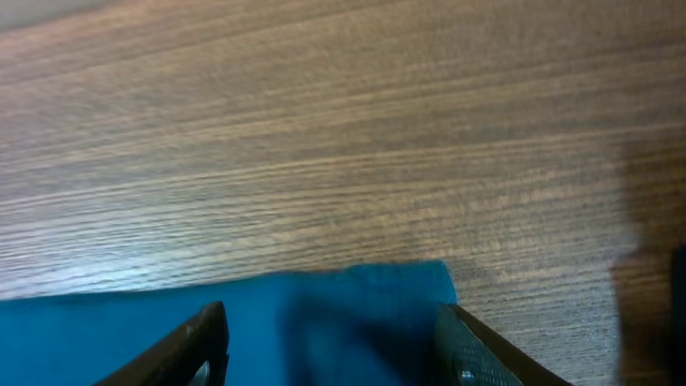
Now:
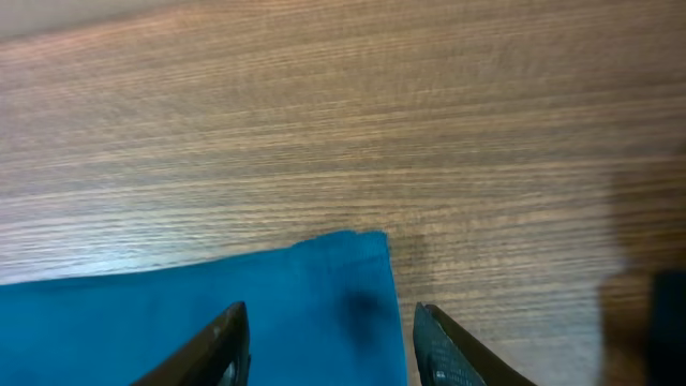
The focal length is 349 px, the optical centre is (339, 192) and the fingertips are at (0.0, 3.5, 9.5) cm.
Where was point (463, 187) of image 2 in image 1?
[459, 166]
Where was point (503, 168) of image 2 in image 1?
[502, 144]
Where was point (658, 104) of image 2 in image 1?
[669, 66]
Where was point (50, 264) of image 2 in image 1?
[24, 272]
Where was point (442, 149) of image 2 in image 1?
[434, 128]
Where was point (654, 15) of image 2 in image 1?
out of view
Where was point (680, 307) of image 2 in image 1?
out of view
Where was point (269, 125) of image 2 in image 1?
[248, 113]
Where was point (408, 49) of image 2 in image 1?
[393, 23]
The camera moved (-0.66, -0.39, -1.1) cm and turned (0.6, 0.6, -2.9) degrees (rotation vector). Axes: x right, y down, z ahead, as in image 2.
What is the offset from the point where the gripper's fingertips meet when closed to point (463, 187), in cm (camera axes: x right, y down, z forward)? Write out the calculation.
Match in image 1: (459, 166)
Lens distortion: small
Without the rotation = (459, 166) rotated by (-0.6, -0.6, 2.9) degrees = (456, 176)
Parallax in y = 176 - 187 = -11 px
Pixels from centre = 176 - 192 = -16 px
Depth = (focal length * move down - pixels from centre * move ahead) / parallax = (349 * (-0.39) - (-16) * (-1.1)) / (-11) = (-136.11 - 17.6) / (-11) = -153.71 / (-11) = 14.0 cm
Right of the camera = (x - centre x) * depth / focal length = (463 - 339) * 14.0 / 349 = 5.0 cm
Down from the camera = (y - centre y) * depth / focal length = (187 - 192) * 14.0 / 349 = -0.2 cm
From the fingertips = (right, down, depth) - fingertips = (5.0, -0.2, 14.0) - (0.0, 3.5, 9.5) = (5.0, -3.7, 4.5) cm
Between the fingers? no
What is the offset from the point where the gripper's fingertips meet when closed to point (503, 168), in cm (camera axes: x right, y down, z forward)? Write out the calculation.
Match in image 1: (502, 144)
Lens distortion: small, but there's too little parallax to triangulate reliably
Depth: about 14.6 cm
Right of the camera = (x - centre x) * depth / focal length = (503 - 339) * 14.6 / 349 = 6.9 cm
Down from the camera = (y - centre y) * depth / focal length = (168 - 192) * 14.6 / 349 = -1.0 cm
From the fingertips = (right, down, depth) - fingertips = (6.9, -1.0, 14.6) - (0.0, 3.5, 9.5) = (6.9, -4.5, 5.1) cm
Between the fingers? no
